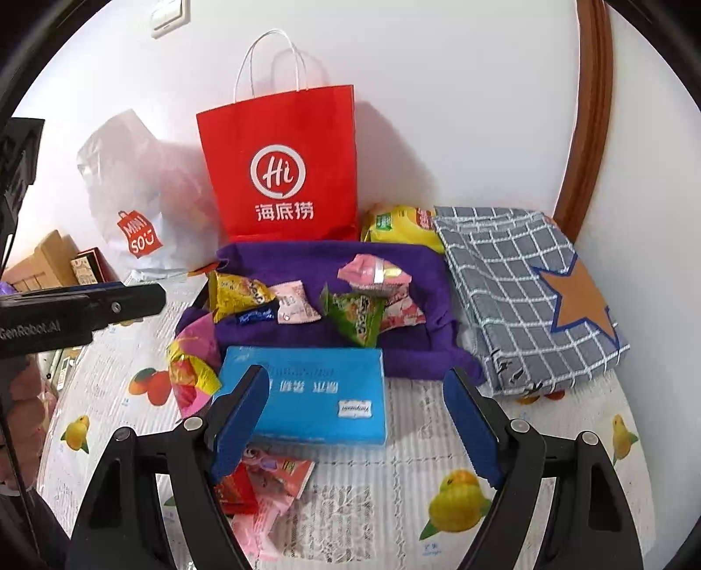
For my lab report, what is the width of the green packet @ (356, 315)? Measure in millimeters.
approx. 50 millimeters
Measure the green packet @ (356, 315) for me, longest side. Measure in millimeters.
approx. 71 millimeters
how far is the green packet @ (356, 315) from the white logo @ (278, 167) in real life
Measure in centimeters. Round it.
approx. 23 centimeters
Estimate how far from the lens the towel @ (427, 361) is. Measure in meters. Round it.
approx. 0.26 meters
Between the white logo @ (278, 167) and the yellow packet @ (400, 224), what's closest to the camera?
the white logo
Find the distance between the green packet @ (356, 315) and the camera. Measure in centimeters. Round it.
approx. 30 centimeters
